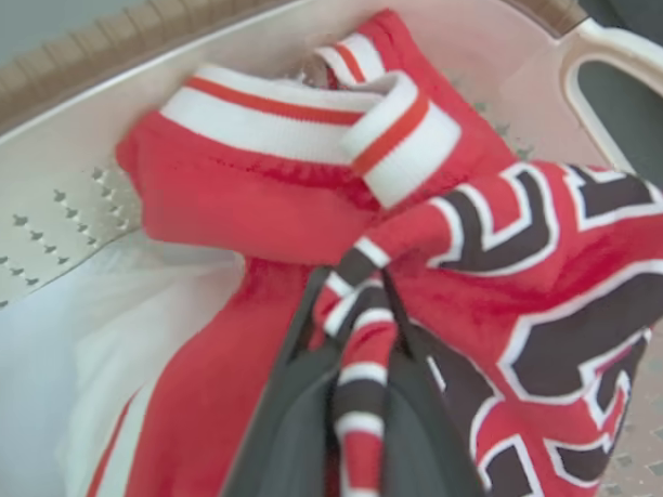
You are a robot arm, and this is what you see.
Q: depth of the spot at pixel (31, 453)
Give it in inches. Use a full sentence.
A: The spot at pixel (31, 453) is at a depth of 7.6 inches.
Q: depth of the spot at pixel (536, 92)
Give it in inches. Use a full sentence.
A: The spot at pixel (536, 92) is at a depth of 6.9 inches.
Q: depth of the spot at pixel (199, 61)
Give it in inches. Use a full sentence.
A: The spot at pixel (199, 61) is at a depth of 6.1 inches.
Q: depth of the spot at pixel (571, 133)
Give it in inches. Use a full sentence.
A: The spot at pixel (571, 133) is at a depth of 6.9 inches.
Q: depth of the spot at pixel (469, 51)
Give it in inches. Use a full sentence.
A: The spot at pixel (469, 51) is at a depth of 7.0 inches.
